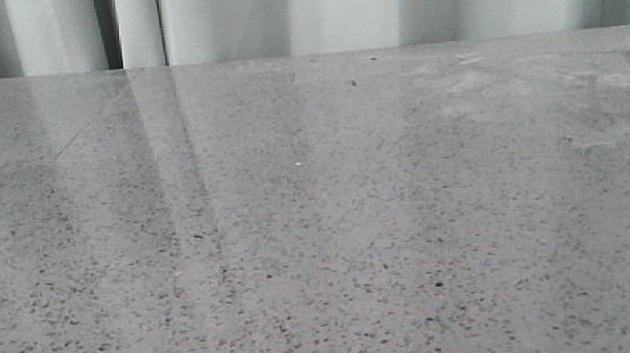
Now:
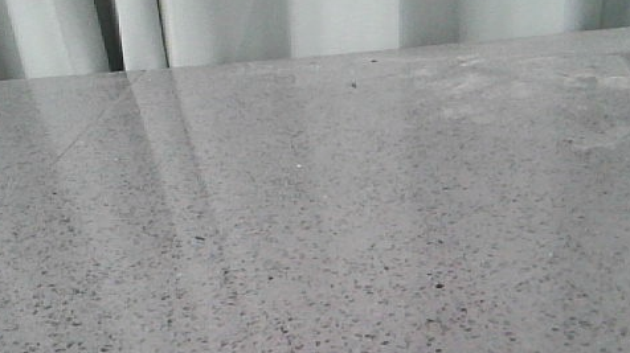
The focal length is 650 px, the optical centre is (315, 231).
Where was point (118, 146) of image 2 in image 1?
[117, 144]
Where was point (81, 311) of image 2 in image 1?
[79, 310]
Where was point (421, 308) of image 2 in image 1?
[420, 307]
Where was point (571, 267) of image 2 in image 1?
[571, 266]
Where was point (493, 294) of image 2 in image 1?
[492, 292]
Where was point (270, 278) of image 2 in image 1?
[269, 276]
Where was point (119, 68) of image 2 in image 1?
[118, 66]
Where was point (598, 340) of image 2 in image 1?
[599, 338]
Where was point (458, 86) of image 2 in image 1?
[458, 84]
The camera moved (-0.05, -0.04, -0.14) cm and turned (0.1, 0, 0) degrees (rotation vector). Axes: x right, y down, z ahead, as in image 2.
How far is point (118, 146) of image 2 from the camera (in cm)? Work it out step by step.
Same point in image 1: (117, 144)
Lens distortion: small
Corrected for the turn = (117, 144) rotated by (-0.1, 0, 0) degrees = (117, 145)
Disparity in x = 117 - 118 = -1 px, too small to triangulate
Depth ≈ 46.4 cm
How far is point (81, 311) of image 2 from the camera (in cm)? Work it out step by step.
Same point in image 1: (79, 310)
Lens distortion: small
Corrected for the turn = (79, 310) rotated by (-0.1, 0, 0) degrees = (79, 311)
Disparity in x = 79 - 81 = -2 px, too small to triangulate
Depth ≈ 28.2 cm
